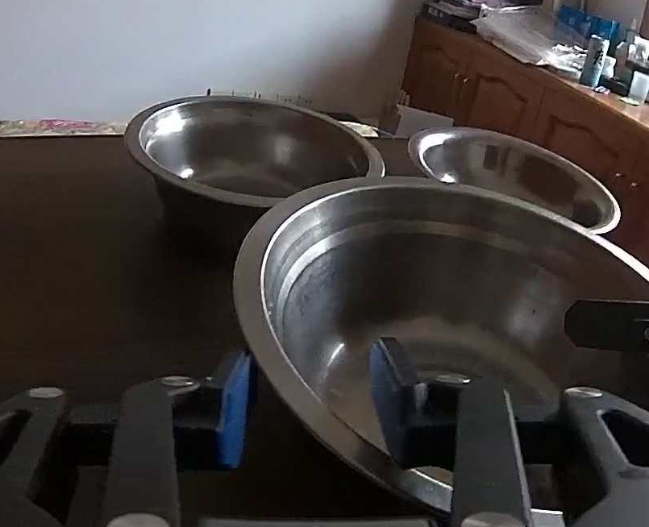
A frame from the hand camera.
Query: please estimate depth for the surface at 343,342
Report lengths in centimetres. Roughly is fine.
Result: About 23cm from the camera.
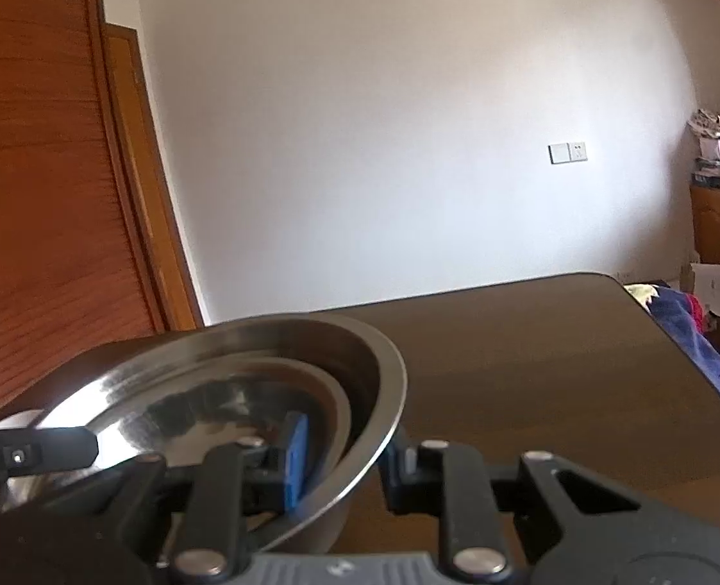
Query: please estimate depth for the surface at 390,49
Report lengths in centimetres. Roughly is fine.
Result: About 179cm from the camera.
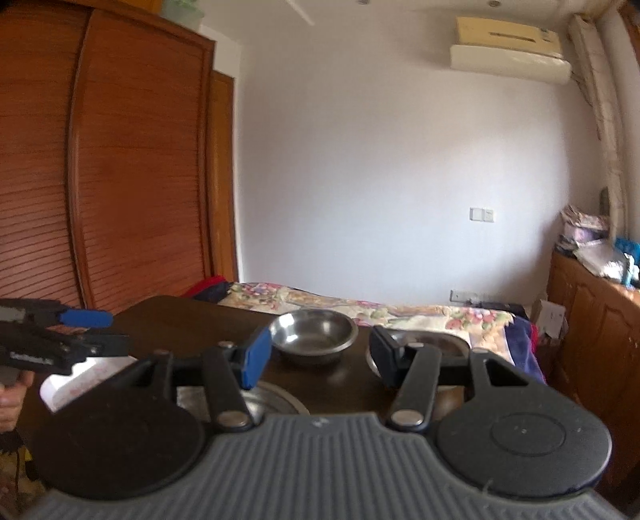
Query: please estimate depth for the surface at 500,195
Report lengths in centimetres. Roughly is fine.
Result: About 161cm from the camera.
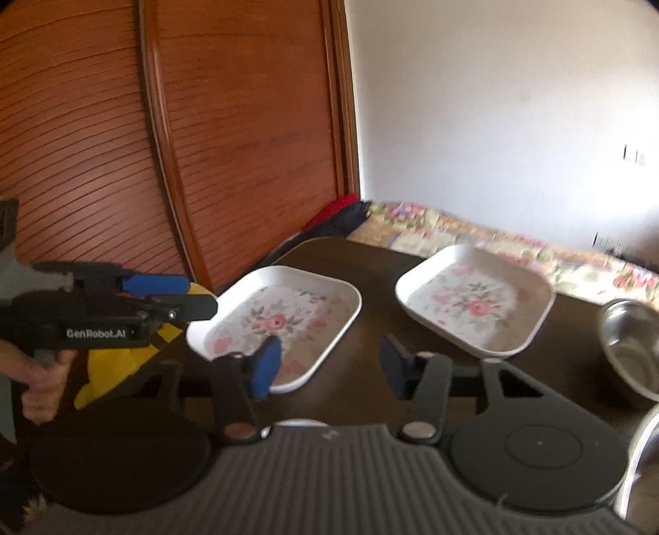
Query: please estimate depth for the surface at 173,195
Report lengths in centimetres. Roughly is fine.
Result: About 67cm from the camera.
